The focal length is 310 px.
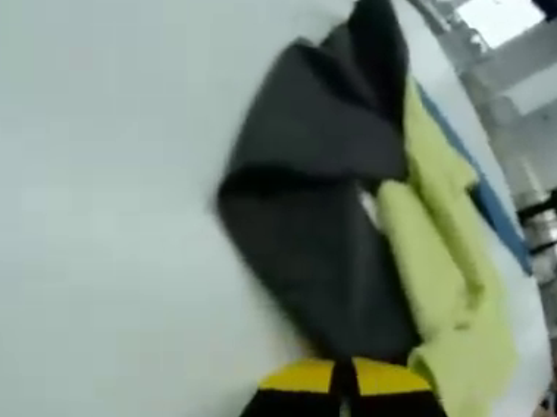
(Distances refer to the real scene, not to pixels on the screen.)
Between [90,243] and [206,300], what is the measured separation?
4.2cm

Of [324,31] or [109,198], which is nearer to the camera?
[109,198]

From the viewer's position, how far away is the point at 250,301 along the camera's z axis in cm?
10.6

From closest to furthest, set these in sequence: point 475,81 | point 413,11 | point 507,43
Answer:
point 413,11
point 475,81
point 507,43

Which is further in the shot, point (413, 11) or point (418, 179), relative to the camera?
point (413, 11)

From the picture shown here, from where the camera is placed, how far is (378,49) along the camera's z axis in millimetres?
224

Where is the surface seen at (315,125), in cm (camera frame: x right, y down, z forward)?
(1.9, -4.4, 16.3)

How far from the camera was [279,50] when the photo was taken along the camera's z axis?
18.7 cm

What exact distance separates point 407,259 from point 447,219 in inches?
2.56

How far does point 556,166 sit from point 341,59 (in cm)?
474.7

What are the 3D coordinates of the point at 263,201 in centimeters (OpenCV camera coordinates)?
(-0.6, -0.3, 12.5)

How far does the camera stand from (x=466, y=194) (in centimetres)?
30.8

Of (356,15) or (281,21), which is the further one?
(356,15)

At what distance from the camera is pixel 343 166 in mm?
158

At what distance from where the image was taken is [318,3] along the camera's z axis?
27.4 cm

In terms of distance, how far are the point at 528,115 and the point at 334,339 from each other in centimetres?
525.8

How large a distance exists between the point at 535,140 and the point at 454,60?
283.9cm

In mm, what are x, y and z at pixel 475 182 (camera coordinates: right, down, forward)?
(220, -32, 302)

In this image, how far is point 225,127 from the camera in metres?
0.13

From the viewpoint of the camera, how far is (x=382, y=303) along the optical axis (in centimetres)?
13.6

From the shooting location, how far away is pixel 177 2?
0.15 metres

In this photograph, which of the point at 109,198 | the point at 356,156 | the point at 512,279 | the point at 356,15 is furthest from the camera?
the point at 512,279

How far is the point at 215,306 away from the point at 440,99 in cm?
47.5
